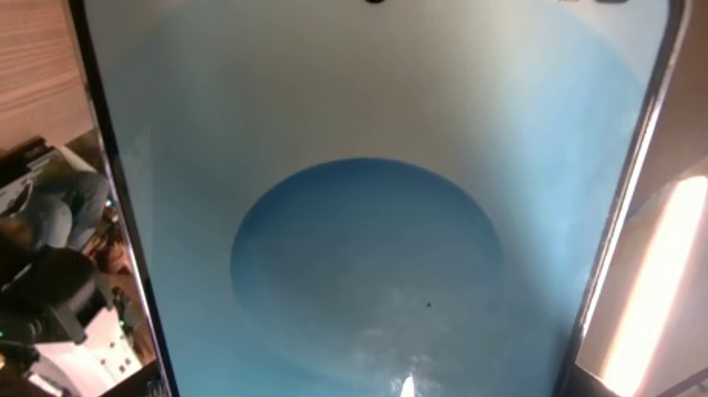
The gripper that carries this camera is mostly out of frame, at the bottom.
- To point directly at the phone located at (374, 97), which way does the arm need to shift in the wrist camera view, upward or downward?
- up
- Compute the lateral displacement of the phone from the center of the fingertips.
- right: 0.2 cm
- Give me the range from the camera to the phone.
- 6.2 cm
